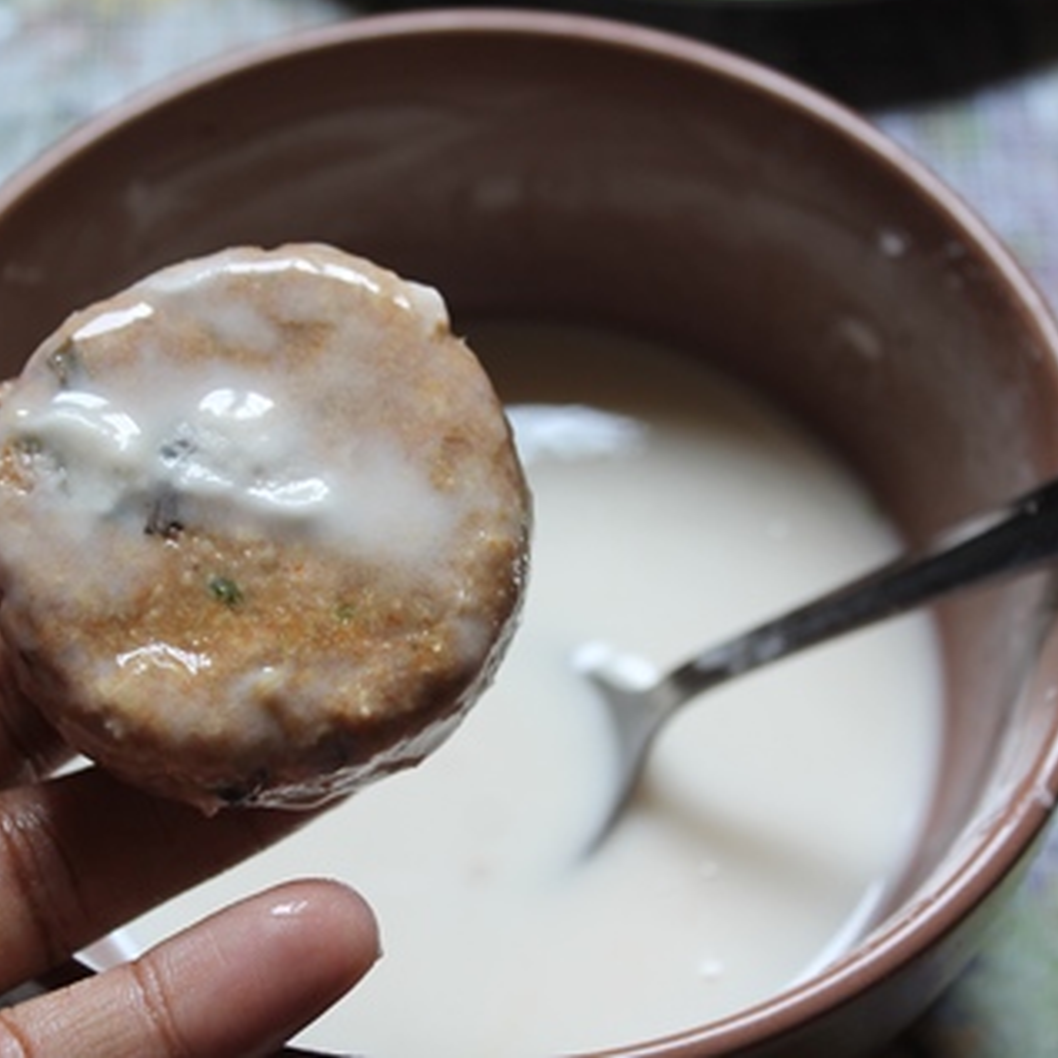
- I'd like the distance from the camera to the round patty at 258,525.
- Depth: 30.3 cm.
